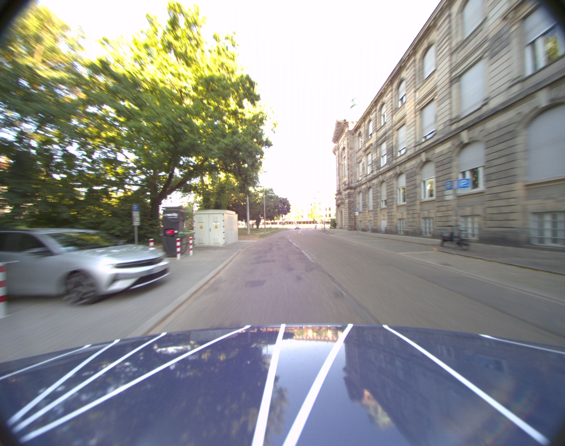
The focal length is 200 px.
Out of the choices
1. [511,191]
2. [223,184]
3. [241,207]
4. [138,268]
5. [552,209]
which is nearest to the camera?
[138,268]

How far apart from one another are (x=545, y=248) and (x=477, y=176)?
6.68 metres

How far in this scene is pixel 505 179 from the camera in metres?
9.46

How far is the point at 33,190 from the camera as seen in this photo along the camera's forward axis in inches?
290

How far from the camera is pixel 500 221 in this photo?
32.1 feet

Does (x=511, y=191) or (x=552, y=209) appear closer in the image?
(x=552, y=209)

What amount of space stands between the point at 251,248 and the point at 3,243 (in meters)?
10.3

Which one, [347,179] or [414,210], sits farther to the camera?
[347,179]

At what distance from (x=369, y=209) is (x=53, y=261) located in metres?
27.7

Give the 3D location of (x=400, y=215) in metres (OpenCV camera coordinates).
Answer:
(10.98, -0.88, 18.65)

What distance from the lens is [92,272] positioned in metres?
3.70

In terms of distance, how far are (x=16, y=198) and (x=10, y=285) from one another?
5691mm

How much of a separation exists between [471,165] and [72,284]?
1755 centimetres

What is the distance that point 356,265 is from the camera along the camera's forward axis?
310 inches

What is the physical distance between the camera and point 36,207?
721 centimetres

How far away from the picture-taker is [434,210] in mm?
14429

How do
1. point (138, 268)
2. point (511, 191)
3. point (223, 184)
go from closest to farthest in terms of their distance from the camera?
1. point (138, 268)
2. point (511, 191)
3. point (223, 184)

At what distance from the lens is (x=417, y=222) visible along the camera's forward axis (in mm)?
16070

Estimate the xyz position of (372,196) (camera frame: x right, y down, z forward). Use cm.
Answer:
(1139, -365, 2543)

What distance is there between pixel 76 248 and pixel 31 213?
12.6ft

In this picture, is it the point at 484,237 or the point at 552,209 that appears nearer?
the point at 552,209

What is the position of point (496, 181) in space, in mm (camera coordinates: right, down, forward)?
(10630, -2169, 9887)

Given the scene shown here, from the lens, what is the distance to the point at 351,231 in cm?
3082
